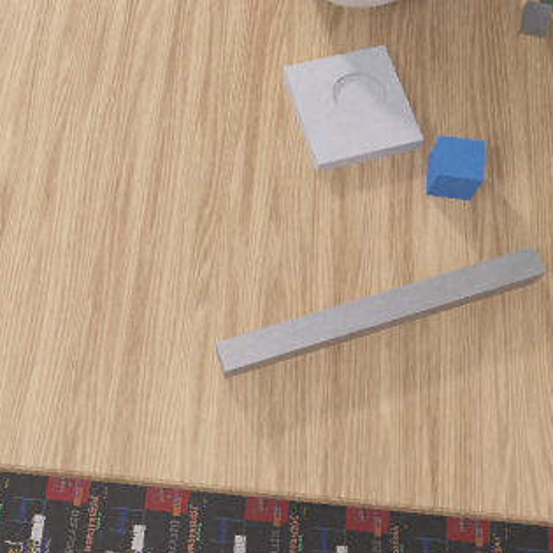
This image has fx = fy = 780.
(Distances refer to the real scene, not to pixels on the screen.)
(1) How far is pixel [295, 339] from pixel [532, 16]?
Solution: 29 cm.
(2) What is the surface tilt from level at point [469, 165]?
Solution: 0°.
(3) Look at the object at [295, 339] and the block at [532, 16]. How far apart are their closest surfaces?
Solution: 17 cm.
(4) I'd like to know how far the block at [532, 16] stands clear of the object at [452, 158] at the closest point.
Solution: 11 cm.
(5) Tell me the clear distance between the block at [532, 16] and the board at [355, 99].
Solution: 10 cm.
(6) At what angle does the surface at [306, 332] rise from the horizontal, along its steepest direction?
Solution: 0°.
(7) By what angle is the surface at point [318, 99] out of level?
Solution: 0°.
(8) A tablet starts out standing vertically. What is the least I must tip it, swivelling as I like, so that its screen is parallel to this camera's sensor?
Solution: 69°.
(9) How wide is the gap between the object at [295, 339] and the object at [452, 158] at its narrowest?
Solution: 5 cm.
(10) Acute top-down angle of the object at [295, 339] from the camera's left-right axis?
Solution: 19°.
